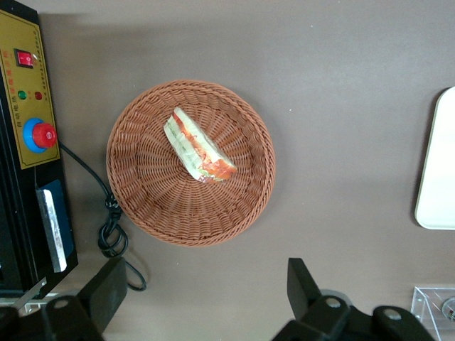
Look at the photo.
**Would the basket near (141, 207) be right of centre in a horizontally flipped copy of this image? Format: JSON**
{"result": "yes"}

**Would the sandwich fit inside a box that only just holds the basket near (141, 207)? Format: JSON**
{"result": "yes"}

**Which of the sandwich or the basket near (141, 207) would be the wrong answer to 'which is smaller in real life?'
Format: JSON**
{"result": "the basket"}

